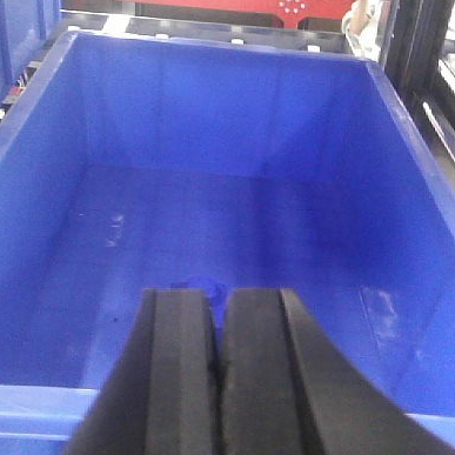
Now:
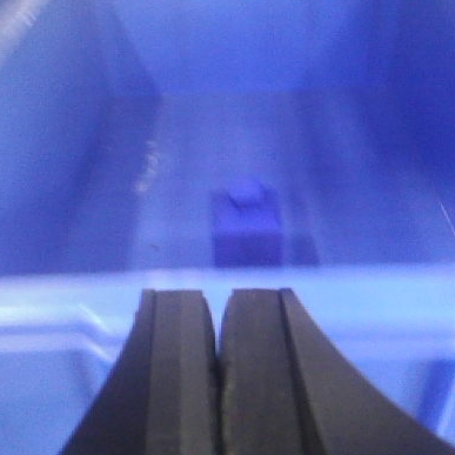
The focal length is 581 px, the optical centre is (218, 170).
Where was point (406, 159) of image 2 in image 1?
[339, 256]
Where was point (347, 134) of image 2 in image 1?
[293, 226]
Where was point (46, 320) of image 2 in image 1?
[42, 417]
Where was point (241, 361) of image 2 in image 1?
on the gripper
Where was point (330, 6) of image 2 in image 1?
[290, 112]
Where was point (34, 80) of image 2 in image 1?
[28, 165]
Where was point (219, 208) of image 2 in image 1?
hidden
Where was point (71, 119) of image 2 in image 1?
[52, 192]
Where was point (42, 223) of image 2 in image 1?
[19, 292]
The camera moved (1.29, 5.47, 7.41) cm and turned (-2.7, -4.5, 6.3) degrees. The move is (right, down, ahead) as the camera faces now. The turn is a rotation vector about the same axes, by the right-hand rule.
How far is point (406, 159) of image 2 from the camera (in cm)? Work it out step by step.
In image 1: (339, 256)
Lens distortion: small
Corrected for the turn = (339, 256) rotated by (2.7, 4.5, -6.3) degrees = (394, 213)
Disparity in y = 213 − 159 = 54 px
Pixels from centre = 213 − 170 = 43 px
Depth = (focal length × move down − pixels from centre × move ahead) / disparity = (581 × 5.47 − 43 × 7.41) / 54 = (3178.07 − 318.63) / 54 = 2859.44 / 54 = 53.0 cm
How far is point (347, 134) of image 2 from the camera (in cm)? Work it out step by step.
In image 1: (293, 226)
Lens distortion: small
Corrected for the turn = (293, 226) rotated by (2.7, 4.5, -6.3) degrees = (344, 188)
Disparity in y = 188 − 134 = 54 px
Pixels from centre = 188 − 170 = 18 px
Depth = (focal length × move down − pixels from centre × move ahead) / disparity = (581 × 5.47 − 18 × 7.41) / 54 = (3178.07 − 133.38) / 54 = 3044.69 / 54 = 56.4 cm
